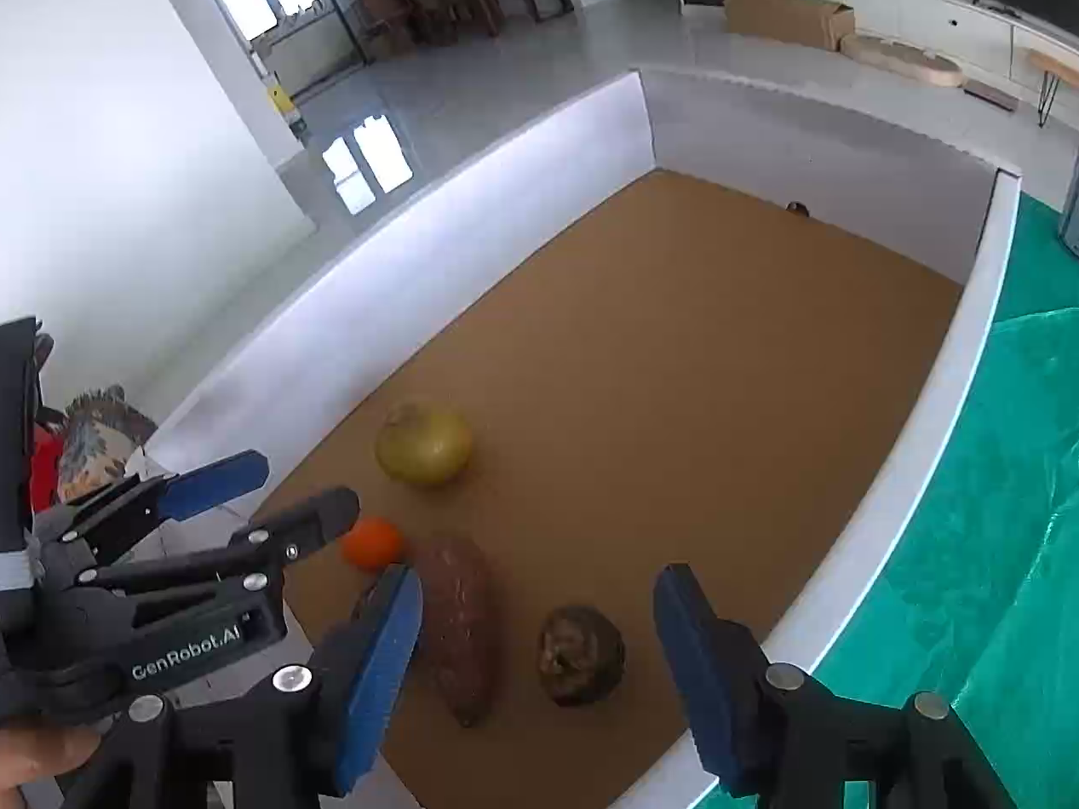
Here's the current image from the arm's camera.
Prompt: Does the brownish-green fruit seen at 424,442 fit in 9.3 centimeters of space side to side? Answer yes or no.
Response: Yes.

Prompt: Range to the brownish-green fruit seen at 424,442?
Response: Around 25.5 centimeters.

